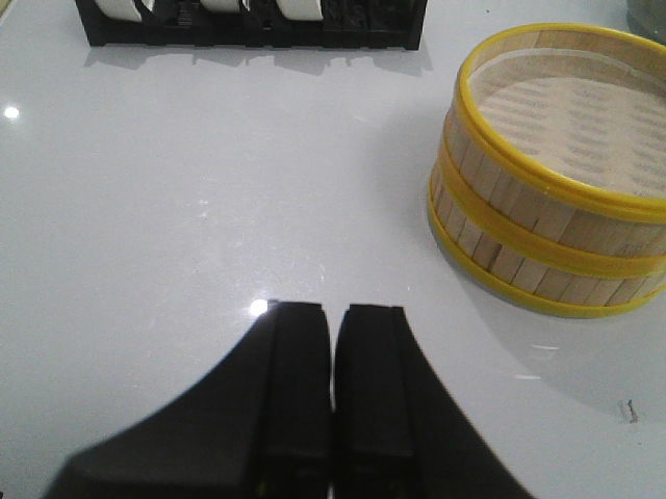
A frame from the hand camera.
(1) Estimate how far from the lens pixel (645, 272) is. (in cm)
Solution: 36.4 cm or so.
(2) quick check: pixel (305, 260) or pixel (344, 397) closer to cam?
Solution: Looks like pixel (344, 397).
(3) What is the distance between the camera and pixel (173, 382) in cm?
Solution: 35.3 cm, roughly.
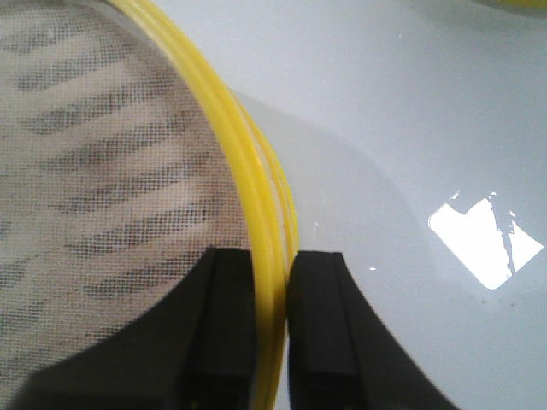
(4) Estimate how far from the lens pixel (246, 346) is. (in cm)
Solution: 7.7 cm or so.
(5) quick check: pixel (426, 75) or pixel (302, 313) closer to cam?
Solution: Looks like pixel (302, 313).
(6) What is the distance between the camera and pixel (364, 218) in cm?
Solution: 23.4 cm, roughly.
